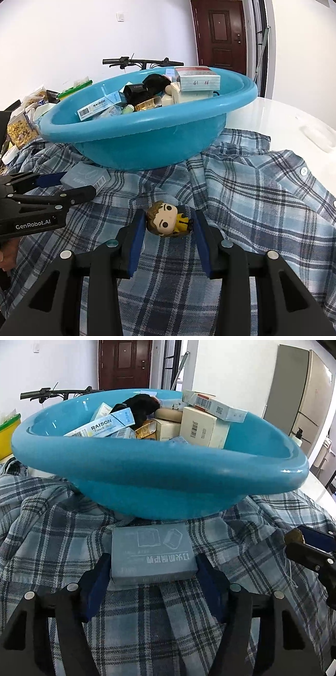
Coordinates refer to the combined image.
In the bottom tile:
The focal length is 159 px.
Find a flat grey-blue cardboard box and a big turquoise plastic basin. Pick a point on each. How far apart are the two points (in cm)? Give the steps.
Flat grey-blue cardboard box: pixel (152, 554), depth ≈ 11.5 cm
Big turquoise plastic basin: pixel (154, 485), depth ≈ 5.4 cm
Difference in the image plane ≈ 4.0 cm
Depth difference = 11.5 − 5.4 = 6.1 cm
Total distance = √(difference in the image plane² + depth difference²) = √(4.0² + 6.1²) = 7.3 cm
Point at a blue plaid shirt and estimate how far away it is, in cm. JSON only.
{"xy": [37, 546], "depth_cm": 12.2}
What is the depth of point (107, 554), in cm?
11.2
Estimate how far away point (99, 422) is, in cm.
14.1
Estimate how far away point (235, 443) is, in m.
0.224
